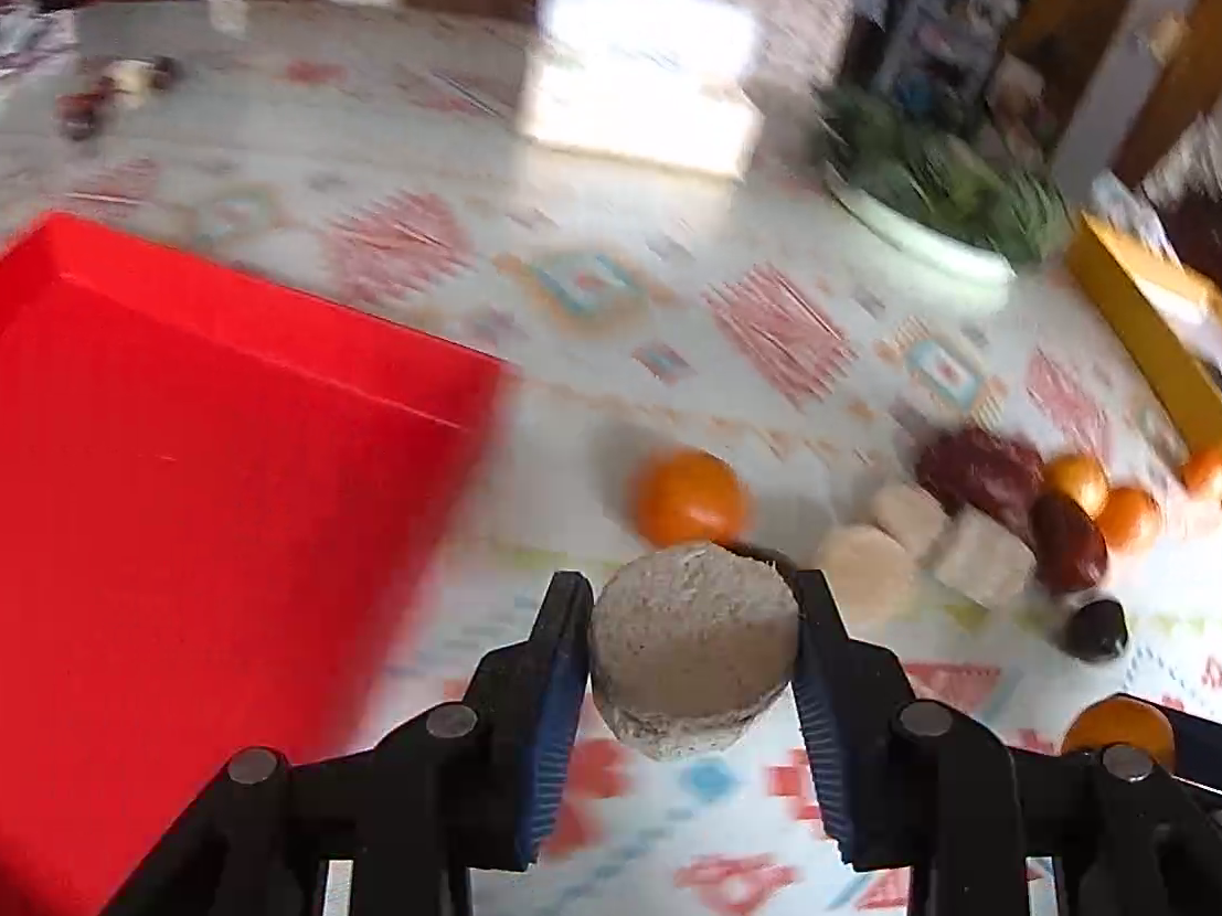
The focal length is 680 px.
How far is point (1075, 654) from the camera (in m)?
0.224
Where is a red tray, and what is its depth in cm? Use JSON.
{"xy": [124, 528], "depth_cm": 14.9}
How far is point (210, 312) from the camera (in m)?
0.188
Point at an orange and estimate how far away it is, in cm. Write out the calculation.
Pixel: (688, 493)
Endpoints: (634, 501), (745, 492)
Apparent span = √((745 − 634)² + (501 − 492)²) = 111 px
Physical span ≈ 3.3 cm
Distance = focal length × physical span ÷ apparent span = 680 × 3.3 ÷ 111 = 20.2 cm
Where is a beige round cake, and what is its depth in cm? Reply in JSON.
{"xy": [693, 627], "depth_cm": 10.9}
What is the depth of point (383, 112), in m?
0.376
